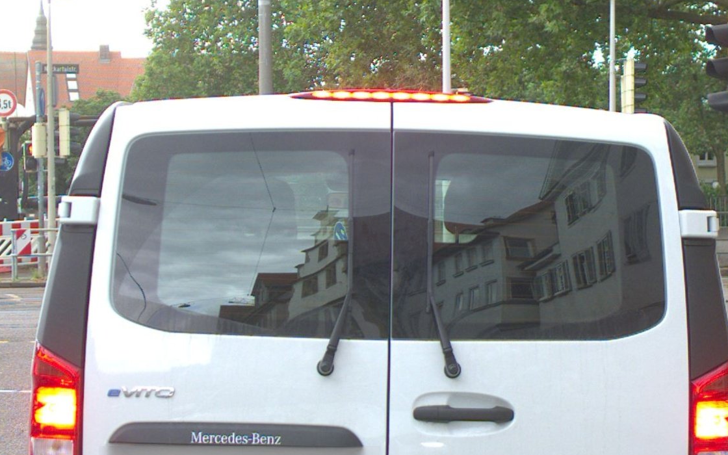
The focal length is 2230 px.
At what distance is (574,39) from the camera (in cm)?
5013

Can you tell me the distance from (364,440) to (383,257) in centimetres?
45

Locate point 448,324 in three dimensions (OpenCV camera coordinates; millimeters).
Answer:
(206, 234, 5414)

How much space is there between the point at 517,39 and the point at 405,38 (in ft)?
9.13

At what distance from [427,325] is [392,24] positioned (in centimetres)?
4296

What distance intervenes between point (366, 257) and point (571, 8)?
37.5m

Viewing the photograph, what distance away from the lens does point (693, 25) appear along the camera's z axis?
161 feet

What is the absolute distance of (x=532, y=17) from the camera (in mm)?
49784

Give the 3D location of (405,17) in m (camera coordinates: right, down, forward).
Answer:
(0.90, -4.50, 48.11)

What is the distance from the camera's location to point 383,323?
17.8 ft

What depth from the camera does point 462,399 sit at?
17.8 feet

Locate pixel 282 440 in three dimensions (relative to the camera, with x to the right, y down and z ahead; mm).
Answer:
(-199, 517, 5429)

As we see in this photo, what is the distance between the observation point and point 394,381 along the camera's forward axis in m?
5.43

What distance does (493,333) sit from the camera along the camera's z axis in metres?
5.48

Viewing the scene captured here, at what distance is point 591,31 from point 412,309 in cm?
4467

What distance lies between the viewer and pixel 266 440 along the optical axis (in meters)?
5.43

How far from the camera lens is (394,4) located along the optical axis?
159 ft

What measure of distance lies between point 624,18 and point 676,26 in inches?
308
